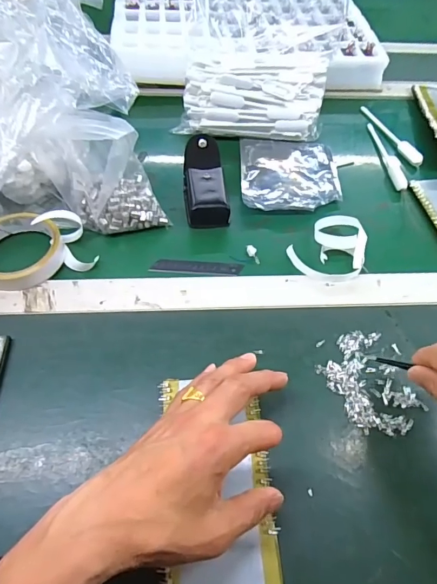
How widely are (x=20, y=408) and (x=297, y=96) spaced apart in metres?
0.49

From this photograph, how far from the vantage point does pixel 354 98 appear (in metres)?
0.66

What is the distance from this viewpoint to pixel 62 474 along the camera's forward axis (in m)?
0.32

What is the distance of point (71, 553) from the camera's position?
0.732 ft

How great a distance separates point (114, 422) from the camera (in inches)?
13.74

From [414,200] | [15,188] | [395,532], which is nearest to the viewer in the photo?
[395,532]

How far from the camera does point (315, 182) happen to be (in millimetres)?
520

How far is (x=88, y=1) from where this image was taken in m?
0.66

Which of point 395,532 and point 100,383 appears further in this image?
point 100,383

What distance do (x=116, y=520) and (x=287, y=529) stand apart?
0.14 m

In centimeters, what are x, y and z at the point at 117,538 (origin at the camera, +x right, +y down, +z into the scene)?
(-5.6, 13.7, 22.8)

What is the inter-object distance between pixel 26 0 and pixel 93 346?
291mm

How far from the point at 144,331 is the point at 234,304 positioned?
95 mm

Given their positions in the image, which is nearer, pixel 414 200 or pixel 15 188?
pixel 15 188

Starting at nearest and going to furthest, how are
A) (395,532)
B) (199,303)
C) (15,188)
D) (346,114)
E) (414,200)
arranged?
(395,532), (199,303), (15,188), (414,200), (346,114)

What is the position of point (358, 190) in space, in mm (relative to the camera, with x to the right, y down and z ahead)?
(180, -130, 528)

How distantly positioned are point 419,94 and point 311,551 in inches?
25.71

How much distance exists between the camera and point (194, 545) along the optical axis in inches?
9.40

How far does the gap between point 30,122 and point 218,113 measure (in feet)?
0.94

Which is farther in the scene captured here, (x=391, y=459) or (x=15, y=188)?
(x=15, y=188)

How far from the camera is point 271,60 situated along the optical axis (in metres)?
0.53

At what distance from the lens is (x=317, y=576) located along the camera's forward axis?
29.2 cm

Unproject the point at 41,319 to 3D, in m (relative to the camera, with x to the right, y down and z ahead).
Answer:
(-0.172, 0.027, 0.399)
